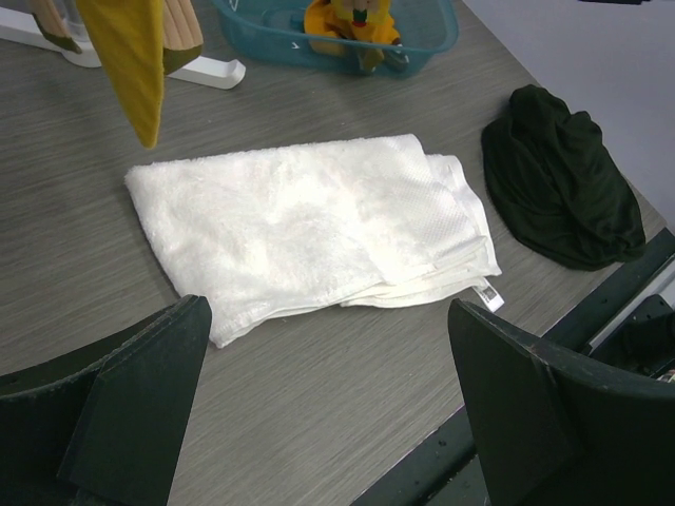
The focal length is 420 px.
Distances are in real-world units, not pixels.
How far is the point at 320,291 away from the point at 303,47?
33.2 cm

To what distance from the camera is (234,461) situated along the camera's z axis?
1.166ft

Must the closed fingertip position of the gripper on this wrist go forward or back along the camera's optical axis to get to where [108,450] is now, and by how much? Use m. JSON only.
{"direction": "back", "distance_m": 0.068}

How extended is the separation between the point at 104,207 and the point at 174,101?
0.538 ft

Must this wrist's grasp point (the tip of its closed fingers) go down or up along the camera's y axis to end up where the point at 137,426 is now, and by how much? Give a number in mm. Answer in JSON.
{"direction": "down", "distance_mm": 21}

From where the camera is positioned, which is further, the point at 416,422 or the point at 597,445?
the point at 416,422

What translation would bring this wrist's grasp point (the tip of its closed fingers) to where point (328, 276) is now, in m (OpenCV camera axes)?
(-0.006, 0.003, 0.255)

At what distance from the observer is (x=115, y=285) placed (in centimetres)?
39.0

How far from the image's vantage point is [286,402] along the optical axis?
1.272 feet

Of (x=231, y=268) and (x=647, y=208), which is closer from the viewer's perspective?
(x=231, y=268)

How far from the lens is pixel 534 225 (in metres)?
0.557

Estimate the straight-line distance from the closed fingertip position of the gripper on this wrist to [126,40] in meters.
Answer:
0.201

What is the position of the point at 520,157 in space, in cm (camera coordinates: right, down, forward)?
(24.8, -13.3, 56.1)

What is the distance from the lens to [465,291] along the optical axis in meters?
0.496

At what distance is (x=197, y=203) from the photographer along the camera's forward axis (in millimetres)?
408

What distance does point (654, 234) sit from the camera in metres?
0.656

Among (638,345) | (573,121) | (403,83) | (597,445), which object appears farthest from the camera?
(403,83)

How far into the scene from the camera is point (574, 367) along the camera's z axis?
8.3cm

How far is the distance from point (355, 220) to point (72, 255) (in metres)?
0.286

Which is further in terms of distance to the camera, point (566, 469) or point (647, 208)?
point (647, 208)

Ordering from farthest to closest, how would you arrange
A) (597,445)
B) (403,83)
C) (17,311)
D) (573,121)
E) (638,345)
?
(403,83) > (573,121) > (638,345) > (17,311) > (597,445)

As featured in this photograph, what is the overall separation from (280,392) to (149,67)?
0.945ft

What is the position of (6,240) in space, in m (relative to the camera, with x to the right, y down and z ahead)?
(-0.308, -0.013, 0.380)

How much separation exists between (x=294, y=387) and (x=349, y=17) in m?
0.487

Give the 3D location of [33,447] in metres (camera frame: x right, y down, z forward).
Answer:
(-0.046, 0.029, 0.061)

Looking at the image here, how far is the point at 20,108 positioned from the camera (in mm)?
441

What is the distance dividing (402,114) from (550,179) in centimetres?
22.3
